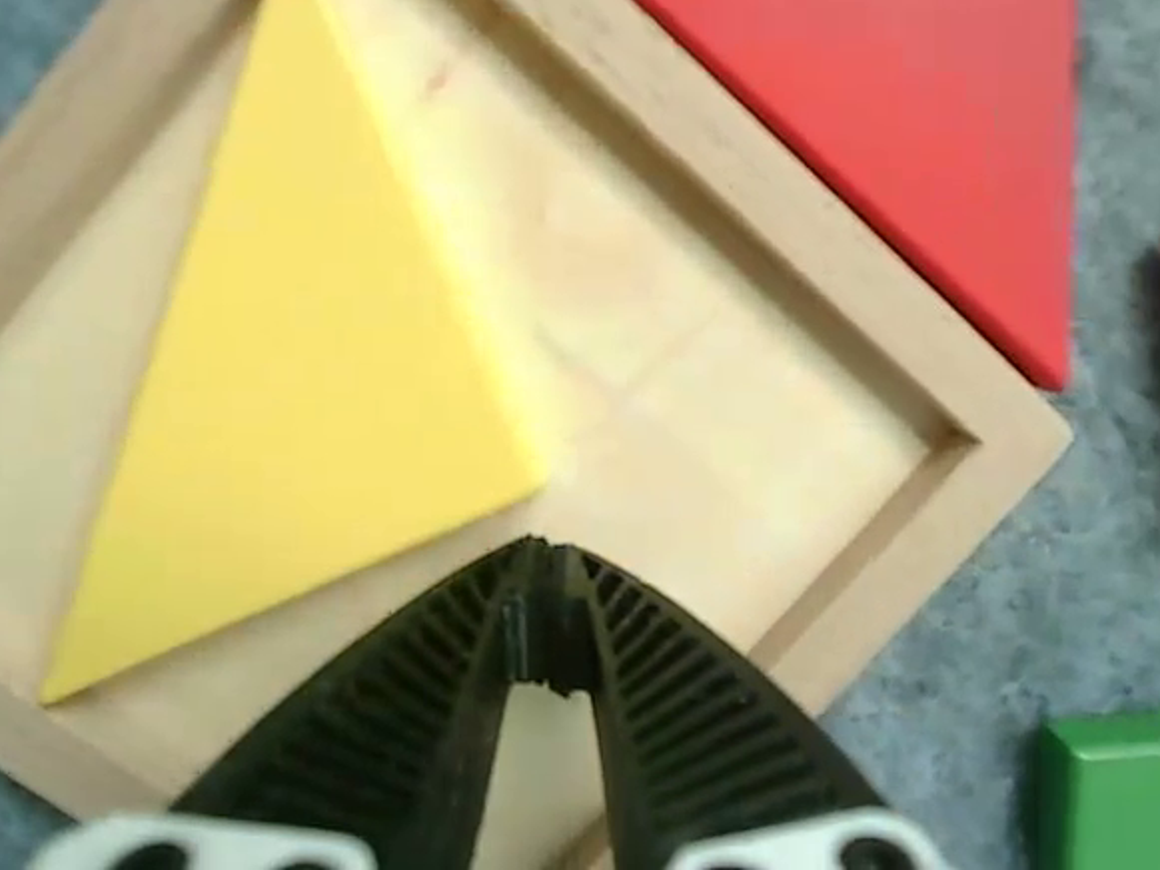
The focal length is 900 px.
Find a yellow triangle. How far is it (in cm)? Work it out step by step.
Position in the image: (324, 420)
Edges: (166, 318), (522, 432)
Size in the image = √((522 - 166)² + (432 - 318)²) = 374 px
True size ≈ 4.4 cm
Depth = focal length · true size / size in the image = 900 · 4.4 / 374 = 10.6 cm
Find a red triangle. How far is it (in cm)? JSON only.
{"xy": [899, 46], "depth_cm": 10.8}
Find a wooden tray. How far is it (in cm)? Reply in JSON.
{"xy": [789, 430], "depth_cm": 11.9}
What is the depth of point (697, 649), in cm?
9.9
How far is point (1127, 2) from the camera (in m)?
0.116
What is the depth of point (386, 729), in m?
0.088
